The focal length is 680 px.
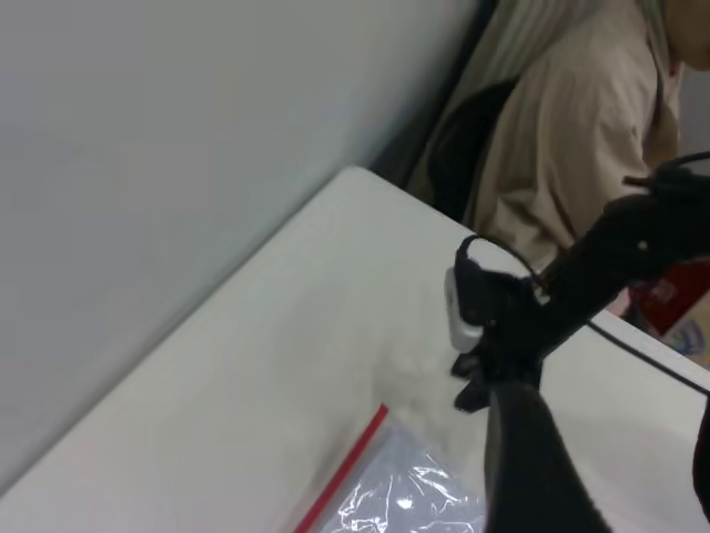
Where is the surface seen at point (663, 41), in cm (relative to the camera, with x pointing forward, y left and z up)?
(101.3, -44.5, 34.4)

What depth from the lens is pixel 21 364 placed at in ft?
1.623

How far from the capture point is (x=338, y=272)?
0.819 metres

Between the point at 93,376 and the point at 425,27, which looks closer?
the point at 93,376

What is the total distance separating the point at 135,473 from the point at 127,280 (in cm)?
16.5

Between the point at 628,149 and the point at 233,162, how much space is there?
1.924 feet

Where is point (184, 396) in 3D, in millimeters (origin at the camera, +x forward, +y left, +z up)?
(644, 168, -116)

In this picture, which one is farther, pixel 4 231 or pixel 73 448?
pixel 73 448

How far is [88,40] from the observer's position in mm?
371

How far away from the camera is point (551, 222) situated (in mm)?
1022

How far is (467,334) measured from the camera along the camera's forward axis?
543 mm

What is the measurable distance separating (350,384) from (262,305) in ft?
0.433

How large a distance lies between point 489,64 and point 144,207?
788 millimetres

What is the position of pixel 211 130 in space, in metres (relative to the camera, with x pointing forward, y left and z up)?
(0.547, 0.121, 0.116)

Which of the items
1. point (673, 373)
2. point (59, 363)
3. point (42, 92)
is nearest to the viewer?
point (42, 92)

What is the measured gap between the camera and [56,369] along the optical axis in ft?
1.779

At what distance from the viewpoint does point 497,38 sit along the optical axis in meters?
1.118

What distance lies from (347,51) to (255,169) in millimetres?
161

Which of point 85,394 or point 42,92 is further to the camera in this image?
point 85,394

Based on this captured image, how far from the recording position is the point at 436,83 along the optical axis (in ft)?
3.702

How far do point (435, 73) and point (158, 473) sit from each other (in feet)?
2.476

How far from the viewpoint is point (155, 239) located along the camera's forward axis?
56.9 centimetres

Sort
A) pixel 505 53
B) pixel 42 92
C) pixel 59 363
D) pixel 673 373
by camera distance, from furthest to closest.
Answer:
1. pixel 505 53
2. pixel 673 373
3. pixel 59 363
4. pixel 42 92
